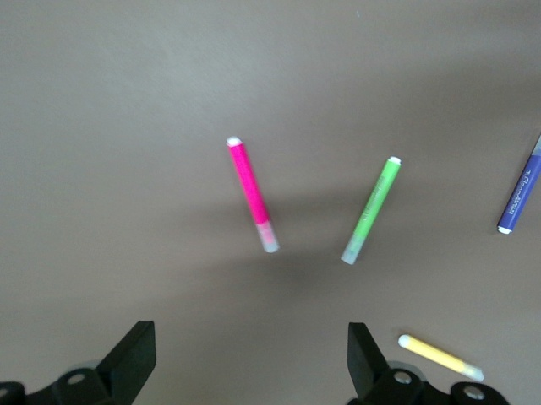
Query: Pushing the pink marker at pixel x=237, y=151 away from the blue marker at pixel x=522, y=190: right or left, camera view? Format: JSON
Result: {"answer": "left"}
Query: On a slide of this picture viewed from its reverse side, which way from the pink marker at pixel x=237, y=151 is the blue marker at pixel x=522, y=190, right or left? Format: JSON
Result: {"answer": "left"}
